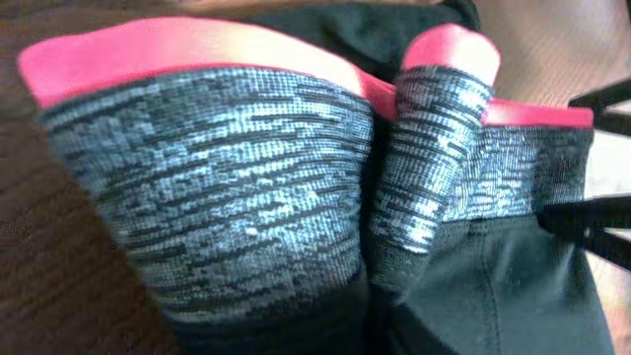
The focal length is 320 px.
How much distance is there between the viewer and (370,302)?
75 millimetres

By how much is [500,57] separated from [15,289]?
0.806 ft

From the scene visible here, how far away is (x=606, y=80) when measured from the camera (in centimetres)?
31.1

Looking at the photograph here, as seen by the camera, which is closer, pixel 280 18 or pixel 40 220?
pixel 40 220

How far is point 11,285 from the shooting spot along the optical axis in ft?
0.236

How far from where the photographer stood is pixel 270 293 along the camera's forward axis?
2.56 inches

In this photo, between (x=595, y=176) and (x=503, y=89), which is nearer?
(x=503, y=89)

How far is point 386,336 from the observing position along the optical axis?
64 mm

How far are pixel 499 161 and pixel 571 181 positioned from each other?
0.042 meters

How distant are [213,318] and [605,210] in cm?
12.9

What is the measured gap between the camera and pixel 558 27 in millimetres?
255

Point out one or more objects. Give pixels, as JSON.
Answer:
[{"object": "bunched waistband", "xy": [246, 187]}]

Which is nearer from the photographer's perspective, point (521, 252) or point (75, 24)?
point (75, 24)

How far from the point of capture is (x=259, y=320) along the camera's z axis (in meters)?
0.065

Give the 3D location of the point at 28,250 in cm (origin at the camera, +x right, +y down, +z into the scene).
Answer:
(-6.8, 1.7, 7.4)

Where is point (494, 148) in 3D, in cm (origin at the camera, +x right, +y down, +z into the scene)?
(6.7, -1.1, 12.0)

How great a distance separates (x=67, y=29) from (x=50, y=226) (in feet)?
0.165

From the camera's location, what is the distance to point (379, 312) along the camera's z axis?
7.1cm
